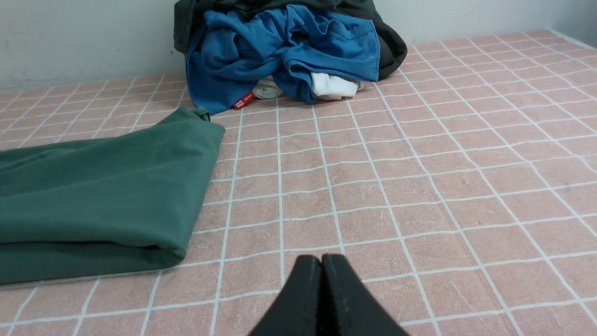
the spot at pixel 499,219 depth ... 346 millimetres
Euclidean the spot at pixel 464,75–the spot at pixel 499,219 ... 325 millimetres
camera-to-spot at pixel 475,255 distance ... 315 millimetres
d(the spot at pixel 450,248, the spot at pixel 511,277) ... 46 millimetres
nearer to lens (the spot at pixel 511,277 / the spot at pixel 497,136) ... the spot at pixel 511,277
